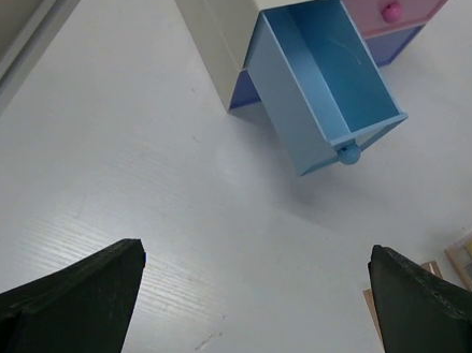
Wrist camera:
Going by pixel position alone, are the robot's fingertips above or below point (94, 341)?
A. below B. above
B
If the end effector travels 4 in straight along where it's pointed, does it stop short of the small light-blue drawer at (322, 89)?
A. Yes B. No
A
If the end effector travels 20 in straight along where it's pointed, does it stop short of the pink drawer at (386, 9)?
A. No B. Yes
A
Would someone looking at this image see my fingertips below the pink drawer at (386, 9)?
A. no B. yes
B
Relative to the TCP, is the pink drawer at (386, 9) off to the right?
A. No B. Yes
B
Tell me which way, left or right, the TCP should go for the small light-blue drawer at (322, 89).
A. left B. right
B
